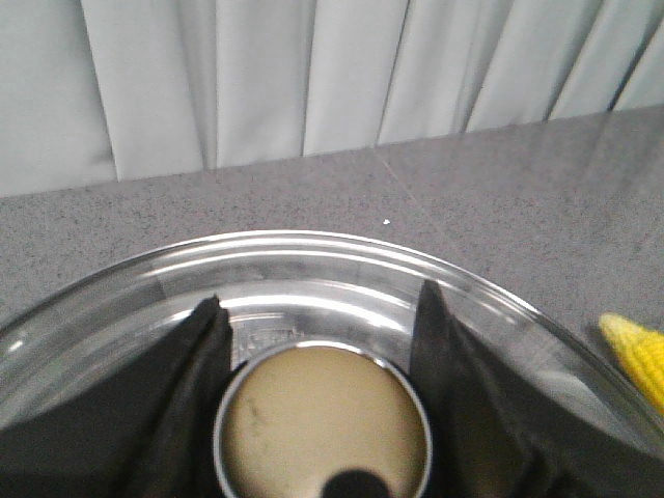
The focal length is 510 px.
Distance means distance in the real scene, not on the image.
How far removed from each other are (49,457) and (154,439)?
0.014 meters

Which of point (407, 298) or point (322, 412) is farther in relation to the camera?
point (407, 298)

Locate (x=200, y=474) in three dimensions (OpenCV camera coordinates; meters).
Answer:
(-0.023, 0.044, 0.091)

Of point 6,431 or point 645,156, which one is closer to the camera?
point 6,431

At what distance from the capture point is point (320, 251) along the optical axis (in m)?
0.195

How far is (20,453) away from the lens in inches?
2.44

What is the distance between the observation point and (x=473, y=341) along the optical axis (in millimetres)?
101

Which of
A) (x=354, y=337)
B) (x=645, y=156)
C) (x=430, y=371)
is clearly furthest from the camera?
(x=645, y=156)

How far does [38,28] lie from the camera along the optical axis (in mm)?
379

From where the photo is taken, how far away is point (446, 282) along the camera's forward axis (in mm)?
188

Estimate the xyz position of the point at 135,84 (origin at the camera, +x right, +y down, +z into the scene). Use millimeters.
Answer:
(-165, -118, 428)

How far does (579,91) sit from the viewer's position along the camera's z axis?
0.679m

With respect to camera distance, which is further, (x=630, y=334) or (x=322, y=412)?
(x=630, y=334)

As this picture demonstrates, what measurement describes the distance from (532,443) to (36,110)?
0.453 m

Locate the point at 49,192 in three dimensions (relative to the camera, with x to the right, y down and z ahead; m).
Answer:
(-0.256, -0.030, 0.463)

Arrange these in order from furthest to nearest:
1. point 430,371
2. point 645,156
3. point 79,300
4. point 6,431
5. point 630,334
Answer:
point 645,156 → point 630,334 → point 79,300 → point 430,371 → point 6,431

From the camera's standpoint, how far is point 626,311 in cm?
43.4

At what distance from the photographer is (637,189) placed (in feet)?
1.926

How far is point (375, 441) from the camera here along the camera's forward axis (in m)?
0.091

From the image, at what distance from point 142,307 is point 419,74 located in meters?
0.456

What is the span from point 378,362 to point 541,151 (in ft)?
1.937

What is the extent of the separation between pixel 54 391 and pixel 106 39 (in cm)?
32.2

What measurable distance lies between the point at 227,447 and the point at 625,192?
60.7cm
